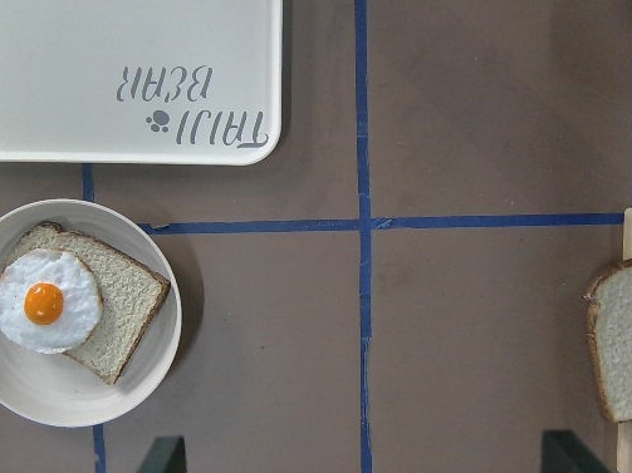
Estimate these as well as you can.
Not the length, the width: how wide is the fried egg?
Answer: I'd say 9.2 cm.
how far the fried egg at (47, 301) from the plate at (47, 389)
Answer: Around 9.1 cm.
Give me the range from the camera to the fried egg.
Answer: 49.3 cm, roughly.
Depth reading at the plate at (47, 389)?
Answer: 52.6 cm from the camera.
